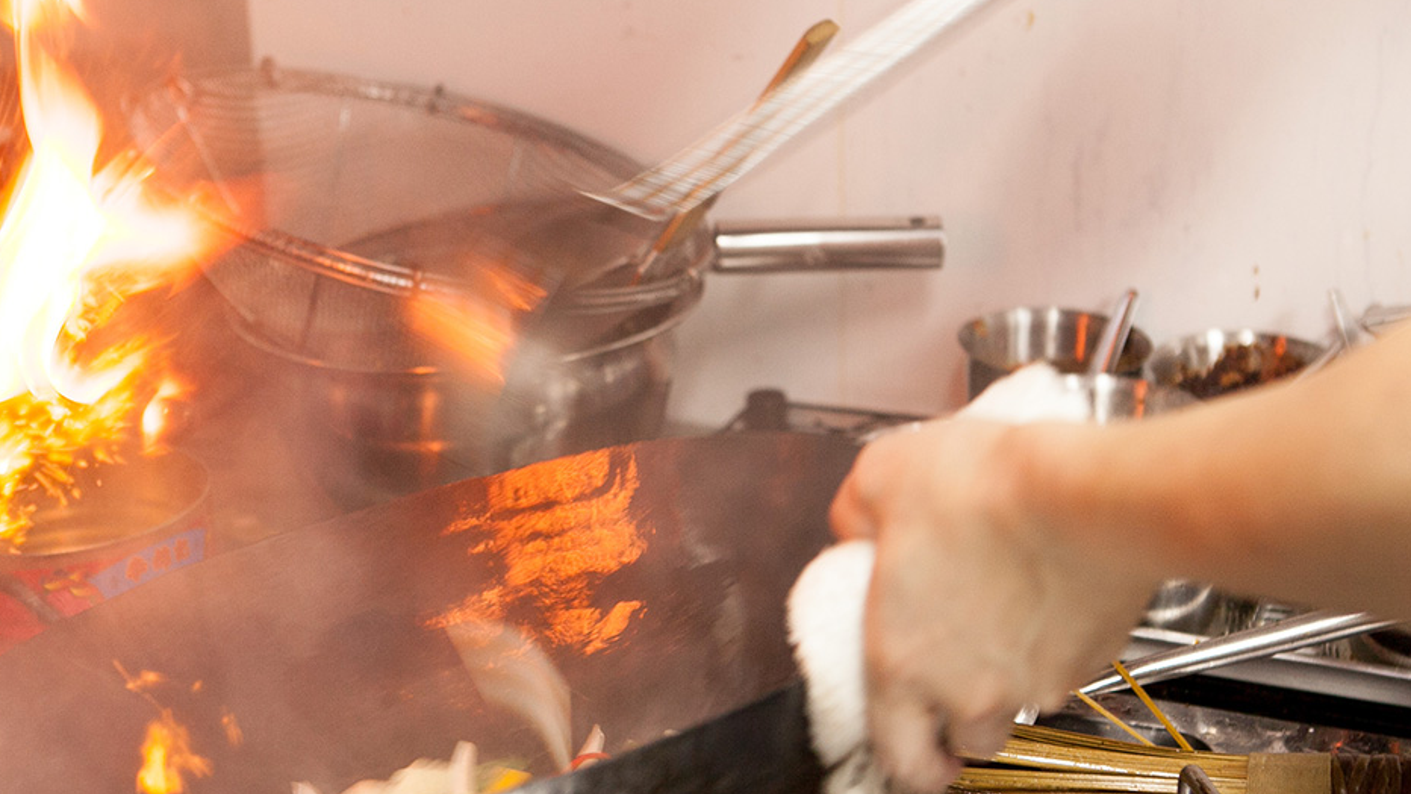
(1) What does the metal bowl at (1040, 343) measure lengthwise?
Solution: 11.8 centimeters
